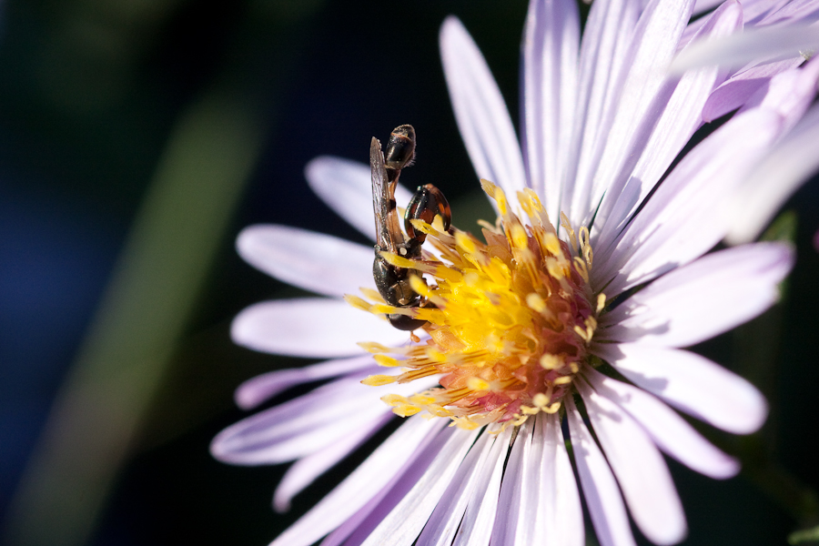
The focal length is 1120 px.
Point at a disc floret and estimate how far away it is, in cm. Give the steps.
Pixel: (495, 318)
Opposite edges: (408, 415), (568, 222)
Apparent span = sqrt((568 - 408)**2 + (415 - 222)**2) = 251 px
Physical span ~ 1.1 cm
Distance = focal length * physical span / apparent span = 1120 * 1.1 / 251 = 4.9 cm
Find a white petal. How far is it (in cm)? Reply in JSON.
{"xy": [702, 298], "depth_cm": 3.9}
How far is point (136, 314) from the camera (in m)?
0.066
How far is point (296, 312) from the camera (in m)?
0.056
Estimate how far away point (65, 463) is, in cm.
6.5
